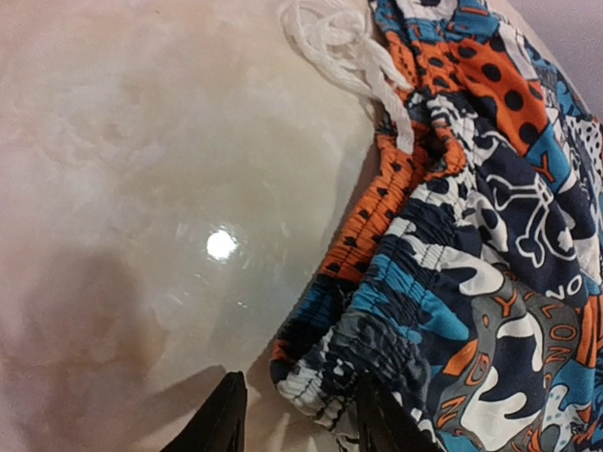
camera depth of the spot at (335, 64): 14.7 cm
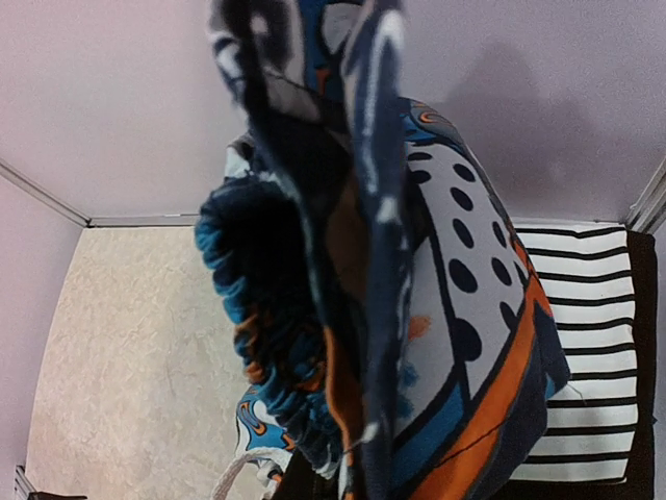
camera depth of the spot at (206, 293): 54.2 cm
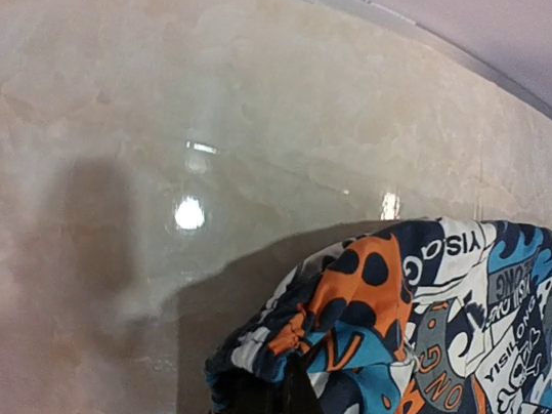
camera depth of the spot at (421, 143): 20.5 cm
